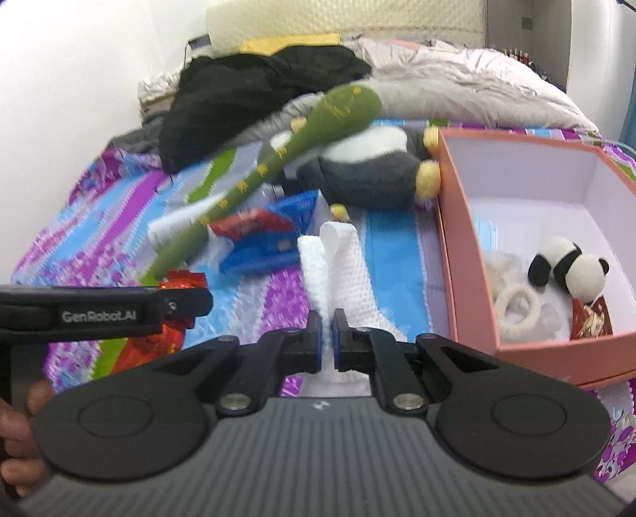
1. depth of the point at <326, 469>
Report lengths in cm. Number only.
3.8
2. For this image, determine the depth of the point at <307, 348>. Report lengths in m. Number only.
0.094
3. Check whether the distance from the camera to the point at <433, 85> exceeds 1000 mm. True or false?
false
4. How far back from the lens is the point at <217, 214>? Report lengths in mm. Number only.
402
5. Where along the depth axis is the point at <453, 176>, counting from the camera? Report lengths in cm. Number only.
29.1
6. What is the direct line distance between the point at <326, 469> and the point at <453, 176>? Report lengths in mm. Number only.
309
